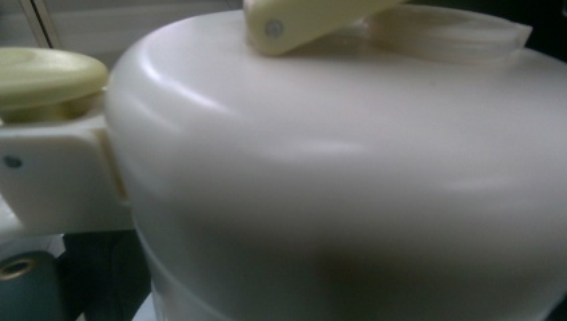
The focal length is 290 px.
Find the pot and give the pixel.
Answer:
(334, 166)

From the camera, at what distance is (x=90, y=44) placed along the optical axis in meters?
1.168

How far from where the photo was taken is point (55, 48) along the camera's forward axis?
1.101m

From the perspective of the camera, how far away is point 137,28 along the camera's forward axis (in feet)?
4.107

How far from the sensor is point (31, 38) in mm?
1039
